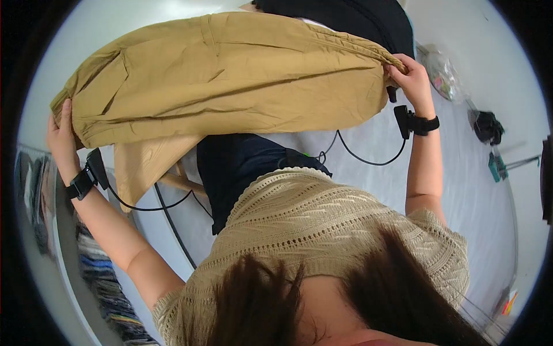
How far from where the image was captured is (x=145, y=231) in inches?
42.89

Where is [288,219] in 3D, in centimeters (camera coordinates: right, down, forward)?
(0.3, 5.2, 22.6)

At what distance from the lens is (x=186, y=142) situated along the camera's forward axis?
1.248 ft

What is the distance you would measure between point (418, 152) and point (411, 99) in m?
0.11

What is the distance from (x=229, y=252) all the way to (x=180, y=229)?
1.18m

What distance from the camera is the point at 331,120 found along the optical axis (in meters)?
0.35

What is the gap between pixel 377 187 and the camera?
999 millimetres

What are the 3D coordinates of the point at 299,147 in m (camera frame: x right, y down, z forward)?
(0.084, -0.200, 1.071)

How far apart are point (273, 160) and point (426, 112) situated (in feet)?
1.28

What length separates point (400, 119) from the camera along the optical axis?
29.9cm

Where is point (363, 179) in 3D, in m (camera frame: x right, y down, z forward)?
(0.471, -0.001, 1.010)

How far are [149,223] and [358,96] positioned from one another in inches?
58.77

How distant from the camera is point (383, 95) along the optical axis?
0.30 metres

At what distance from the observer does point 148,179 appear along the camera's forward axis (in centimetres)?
38.4

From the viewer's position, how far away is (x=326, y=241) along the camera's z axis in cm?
19.1

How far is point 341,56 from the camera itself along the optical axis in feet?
0.69

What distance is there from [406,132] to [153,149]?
0.64m

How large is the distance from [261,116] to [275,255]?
211 mm
